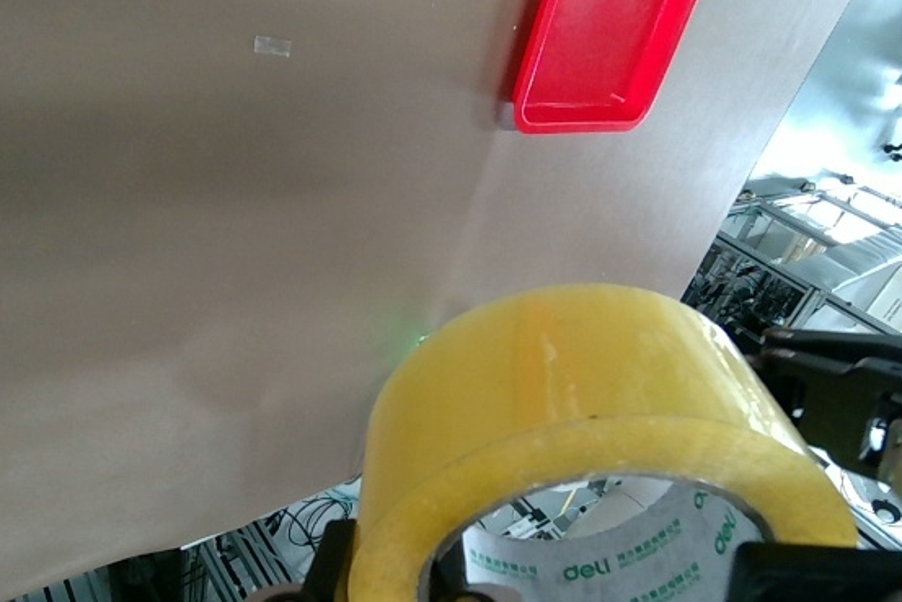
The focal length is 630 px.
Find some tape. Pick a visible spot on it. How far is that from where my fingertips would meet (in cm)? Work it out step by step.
Where the fingertips would meet: at (394, 556), depth ≈ 16.4 cm
Tape: at (547, 387), depth ≈ 11.6 cm
Forward = object depth - fingertip depth = 11.6 - 16.4 = -4.8 cm
Right of the fingertips ≈ 3.1 cm
Down from the fingertips ≈ -4.9 cm
Distance = √(forward² + right² + down²) = √((-4.8)² + 3.1² + (-4.9)²) = 7.5 cm
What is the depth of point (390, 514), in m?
0.120
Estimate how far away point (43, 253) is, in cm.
48.9
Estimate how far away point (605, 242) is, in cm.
105.6
